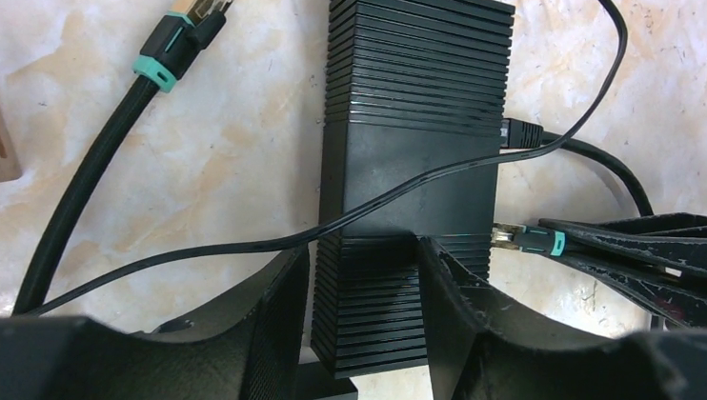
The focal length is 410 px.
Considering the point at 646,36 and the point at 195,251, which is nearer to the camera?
the point at 195,251

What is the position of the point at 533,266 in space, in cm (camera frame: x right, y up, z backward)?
(9.2, -3.4, -20.8)

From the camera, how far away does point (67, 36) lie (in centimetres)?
12.7

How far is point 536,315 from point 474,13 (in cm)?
11.2

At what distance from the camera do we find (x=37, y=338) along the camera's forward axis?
0.03 m

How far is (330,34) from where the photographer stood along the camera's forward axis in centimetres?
15.1

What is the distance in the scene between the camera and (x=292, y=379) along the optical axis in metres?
0.11

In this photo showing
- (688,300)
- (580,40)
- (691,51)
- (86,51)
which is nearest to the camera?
(86,51)

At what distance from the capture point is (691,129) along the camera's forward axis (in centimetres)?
24.3

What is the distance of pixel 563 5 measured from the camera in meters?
0.20

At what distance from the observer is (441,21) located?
143 mm

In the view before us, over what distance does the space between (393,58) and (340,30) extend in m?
0.02

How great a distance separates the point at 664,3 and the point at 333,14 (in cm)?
20.0

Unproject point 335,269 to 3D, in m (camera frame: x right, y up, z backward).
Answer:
(-0.006, -0.024, -0.142)

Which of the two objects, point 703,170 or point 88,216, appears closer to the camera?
point 88,216

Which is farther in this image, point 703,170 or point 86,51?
point 703,170

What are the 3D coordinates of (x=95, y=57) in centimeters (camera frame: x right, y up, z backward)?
(-8.1, 4.5, -13.0)

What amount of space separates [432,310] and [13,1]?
15.0 cm

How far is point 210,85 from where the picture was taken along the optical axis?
143 millimetres

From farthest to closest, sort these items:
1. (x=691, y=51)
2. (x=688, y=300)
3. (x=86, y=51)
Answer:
(x=691, y=51), (x=688, y=300), (x=86, y=51)

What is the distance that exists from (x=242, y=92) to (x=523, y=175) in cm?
13.6

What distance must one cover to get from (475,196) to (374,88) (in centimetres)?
5.8

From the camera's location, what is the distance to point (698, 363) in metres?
0.03
